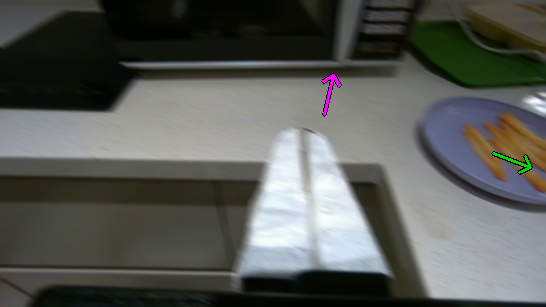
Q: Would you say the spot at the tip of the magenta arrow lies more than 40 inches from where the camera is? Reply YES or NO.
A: NO
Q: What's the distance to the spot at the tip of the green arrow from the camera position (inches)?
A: About 13.7 inches from the camera.
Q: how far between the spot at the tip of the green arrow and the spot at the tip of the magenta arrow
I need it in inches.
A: It comes to 12.0 inches.
